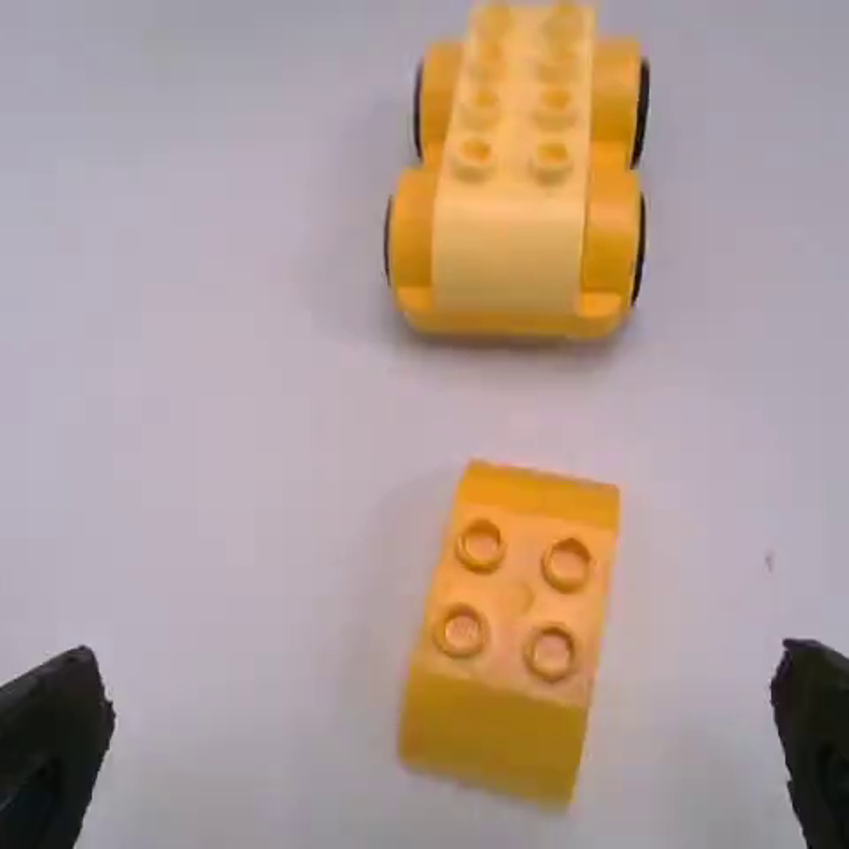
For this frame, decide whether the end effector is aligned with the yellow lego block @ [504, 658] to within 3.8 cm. yes
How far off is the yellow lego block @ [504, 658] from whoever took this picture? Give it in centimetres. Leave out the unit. 11.4
